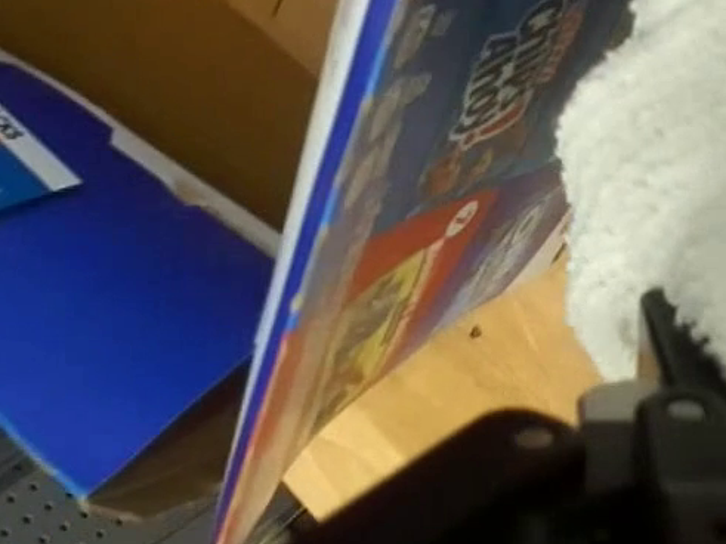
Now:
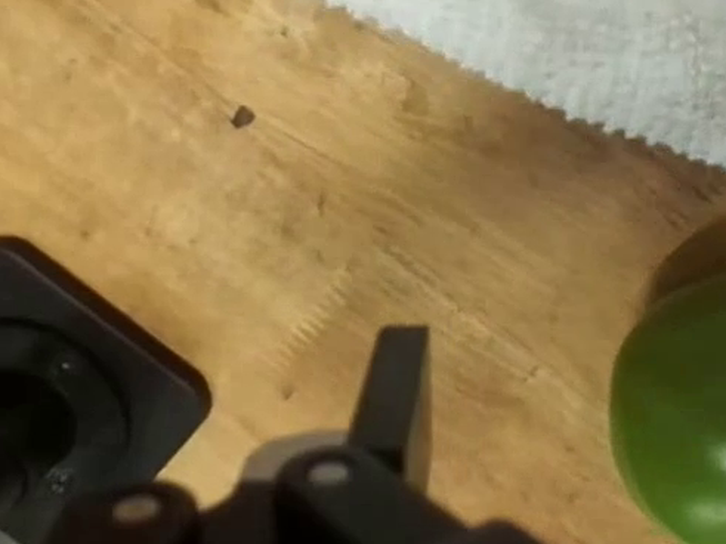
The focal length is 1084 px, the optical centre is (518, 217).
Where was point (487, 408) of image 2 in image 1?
out of view
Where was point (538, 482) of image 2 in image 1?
out of view
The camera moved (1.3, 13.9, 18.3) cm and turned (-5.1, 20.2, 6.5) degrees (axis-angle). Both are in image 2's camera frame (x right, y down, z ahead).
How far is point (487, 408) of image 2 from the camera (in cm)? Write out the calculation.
Match in image 1: out of view, so can't triangulate
Depth ≈ 28.8 cm
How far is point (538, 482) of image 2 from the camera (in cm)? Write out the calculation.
Match in image 1: out of view, so can't triangulate
Depth ≈ 29.5 cm
